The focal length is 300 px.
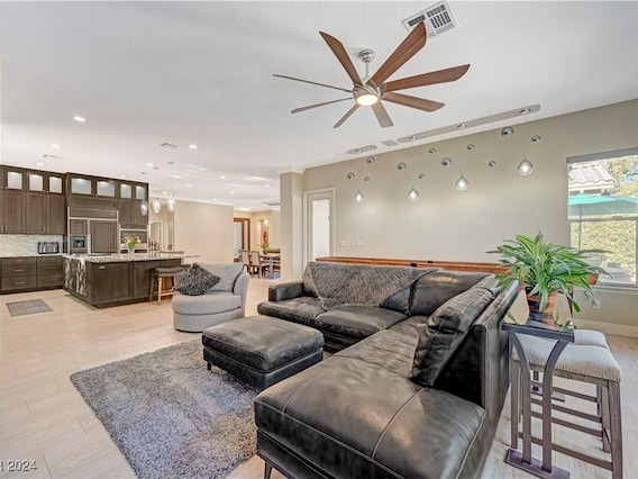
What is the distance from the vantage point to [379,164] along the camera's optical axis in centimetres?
595

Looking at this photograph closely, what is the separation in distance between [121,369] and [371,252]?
4.41 meters

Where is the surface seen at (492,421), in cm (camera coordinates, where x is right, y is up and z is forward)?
(95, -99, 158)

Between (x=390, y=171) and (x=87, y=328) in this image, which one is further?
(x=390, y=171)

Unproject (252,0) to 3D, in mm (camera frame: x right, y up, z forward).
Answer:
(-464, 1681, 2113)

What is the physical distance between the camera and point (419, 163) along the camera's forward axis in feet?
17.7

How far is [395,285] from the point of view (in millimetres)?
3334

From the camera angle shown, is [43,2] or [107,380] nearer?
[43,2]

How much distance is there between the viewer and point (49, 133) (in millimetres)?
4886

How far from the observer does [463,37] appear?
242 cm

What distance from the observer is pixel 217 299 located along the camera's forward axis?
418 centimetres

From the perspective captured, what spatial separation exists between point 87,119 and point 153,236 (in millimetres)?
8526

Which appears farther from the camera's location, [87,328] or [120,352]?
[87,328]

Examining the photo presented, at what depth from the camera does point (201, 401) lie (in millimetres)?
2355

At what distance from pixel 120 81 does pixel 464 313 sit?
3.92 m

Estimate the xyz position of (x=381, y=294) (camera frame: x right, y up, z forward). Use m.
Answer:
(0.73, -0.63, 3.38)

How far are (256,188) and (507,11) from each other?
8252 millimetres

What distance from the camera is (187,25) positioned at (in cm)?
238

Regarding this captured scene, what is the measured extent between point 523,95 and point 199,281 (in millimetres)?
4860

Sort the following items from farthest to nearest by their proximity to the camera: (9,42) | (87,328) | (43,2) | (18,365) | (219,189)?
(219,189), (87,328), (18,365), (9,42), (43,2)

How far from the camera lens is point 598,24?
2.25m

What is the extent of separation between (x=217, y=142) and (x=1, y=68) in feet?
8.35

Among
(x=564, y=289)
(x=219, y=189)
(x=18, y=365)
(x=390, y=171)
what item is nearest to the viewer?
(x=564, y=289)
